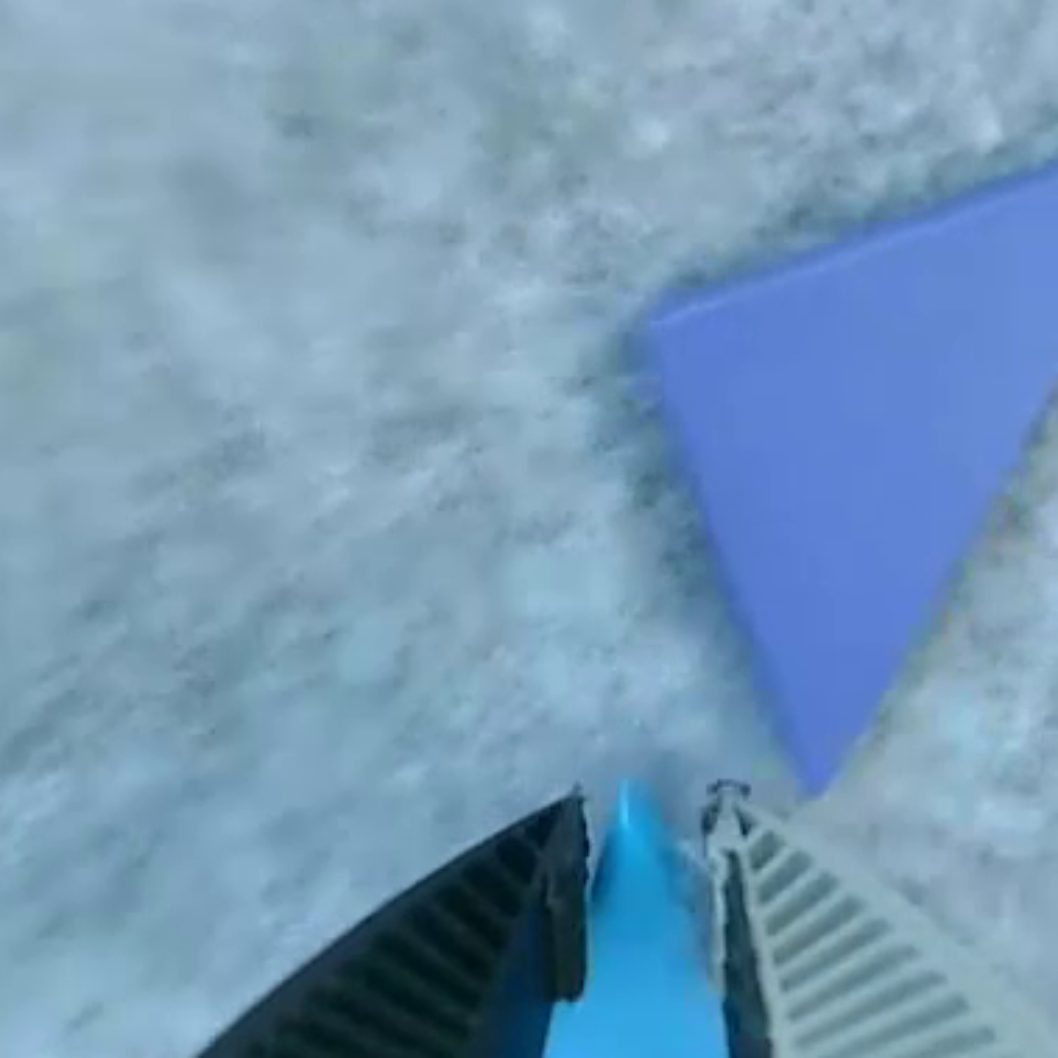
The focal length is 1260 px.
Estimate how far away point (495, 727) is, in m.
0.127
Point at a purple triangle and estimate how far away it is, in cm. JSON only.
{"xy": [858, 392], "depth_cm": 10.3}
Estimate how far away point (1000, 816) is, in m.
0.129
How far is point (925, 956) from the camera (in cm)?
9.8
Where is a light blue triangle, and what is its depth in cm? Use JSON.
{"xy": [640, 1048], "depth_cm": 12.8}
